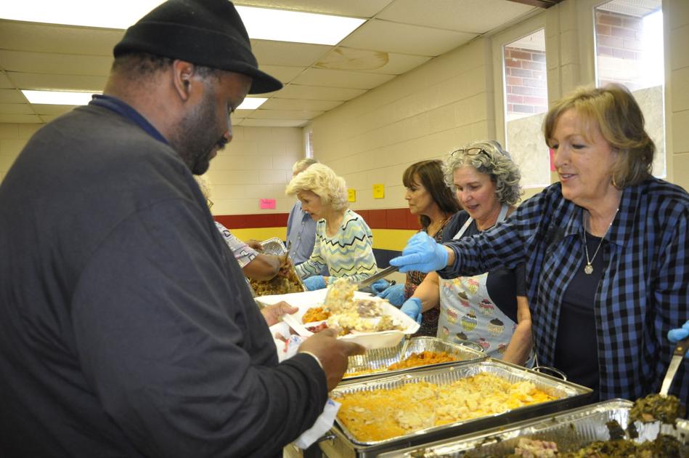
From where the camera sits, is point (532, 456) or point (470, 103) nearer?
point (532, 456)

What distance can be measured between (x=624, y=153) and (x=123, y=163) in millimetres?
1591

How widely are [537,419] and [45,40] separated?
14.9 ft

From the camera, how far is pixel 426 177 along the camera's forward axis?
307 centimetres

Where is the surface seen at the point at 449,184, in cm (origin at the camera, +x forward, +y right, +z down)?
(265, 58, -25)

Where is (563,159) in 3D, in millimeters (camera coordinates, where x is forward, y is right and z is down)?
(1735, 800, -253)

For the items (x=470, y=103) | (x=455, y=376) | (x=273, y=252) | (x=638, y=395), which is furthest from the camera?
(x=470, y=103)

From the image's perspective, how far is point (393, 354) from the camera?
2260mm

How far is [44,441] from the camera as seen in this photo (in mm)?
858

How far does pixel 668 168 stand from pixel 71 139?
337 centimetres

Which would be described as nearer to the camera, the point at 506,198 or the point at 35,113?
the point at 506,198

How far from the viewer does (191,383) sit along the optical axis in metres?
0.74

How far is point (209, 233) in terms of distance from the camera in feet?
2.86

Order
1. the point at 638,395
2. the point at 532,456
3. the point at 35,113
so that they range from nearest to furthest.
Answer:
1. the point at 532,456
2. the point at 638,395
3. the point at 35,113

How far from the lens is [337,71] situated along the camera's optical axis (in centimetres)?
525

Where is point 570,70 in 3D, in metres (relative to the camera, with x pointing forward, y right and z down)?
(3.51, 1.67, -1.17)

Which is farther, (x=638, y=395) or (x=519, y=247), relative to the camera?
(x=519, y=247)

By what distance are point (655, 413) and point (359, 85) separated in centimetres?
517

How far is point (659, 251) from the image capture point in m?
1.51

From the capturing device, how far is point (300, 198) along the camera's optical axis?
3896mm

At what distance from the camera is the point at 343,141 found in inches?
276

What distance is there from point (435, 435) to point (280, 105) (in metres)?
6.05

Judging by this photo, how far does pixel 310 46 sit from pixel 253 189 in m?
4.45
